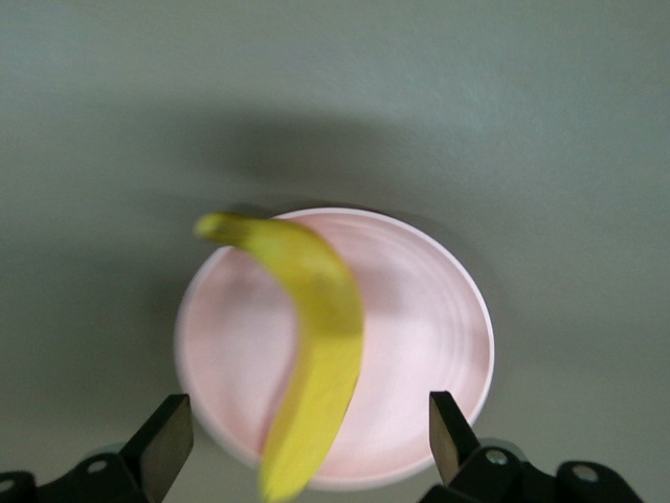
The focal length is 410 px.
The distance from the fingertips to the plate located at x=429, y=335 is 124mm.
